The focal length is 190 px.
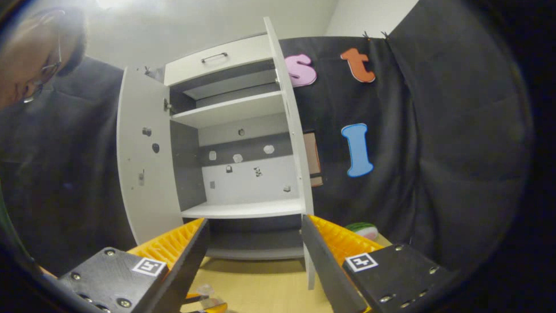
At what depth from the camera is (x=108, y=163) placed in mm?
629

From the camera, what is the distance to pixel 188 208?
699mm

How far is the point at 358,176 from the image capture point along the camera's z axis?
3.085 ft

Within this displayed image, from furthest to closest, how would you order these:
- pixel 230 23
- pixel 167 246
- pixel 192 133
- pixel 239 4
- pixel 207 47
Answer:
pixel 230 23 > pixel 239 4 > pixel 192 133 > pixel 207 47 > pixel 167 246

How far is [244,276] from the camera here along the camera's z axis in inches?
24.41

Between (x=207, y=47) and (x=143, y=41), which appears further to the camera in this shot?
(x=143, y=41)

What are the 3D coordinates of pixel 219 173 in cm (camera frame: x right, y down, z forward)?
(-30.2, 10.3, 91.3)

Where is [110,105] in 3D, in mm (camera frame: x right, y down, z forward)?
(-889, -298, 635)

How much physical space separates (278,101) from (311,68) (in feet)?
1.452

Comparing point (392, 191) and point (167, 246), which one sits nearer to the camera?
point (167, 246)

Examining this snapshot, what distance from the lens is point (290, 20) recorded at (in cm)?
191.3

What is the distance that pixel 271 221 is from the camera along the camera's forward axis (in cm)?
90.8

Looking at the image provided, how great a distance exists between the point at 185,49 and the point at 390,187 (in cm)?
302.0

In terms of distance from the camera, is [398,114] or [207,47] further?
[398,114]

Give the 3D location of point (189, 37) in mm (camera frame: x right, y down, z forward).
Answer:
(-1149, -1836, 1785)

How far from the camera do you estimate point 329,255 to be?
0.094 m

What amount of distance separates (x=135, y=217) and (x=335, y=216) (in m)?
0.937

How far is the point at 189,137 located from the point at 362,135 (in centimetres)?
90.7

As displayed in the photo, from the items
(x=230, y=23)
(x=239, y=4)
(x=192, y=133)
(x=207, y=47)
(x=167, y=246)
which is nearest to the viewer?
(x=167, y=246)

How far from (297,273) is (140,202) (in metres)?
0.671

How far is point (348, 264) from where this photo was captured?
3.01 inches

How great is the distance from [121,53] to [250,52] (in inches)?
90.92

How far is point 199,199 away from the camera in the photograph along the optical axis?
824mm
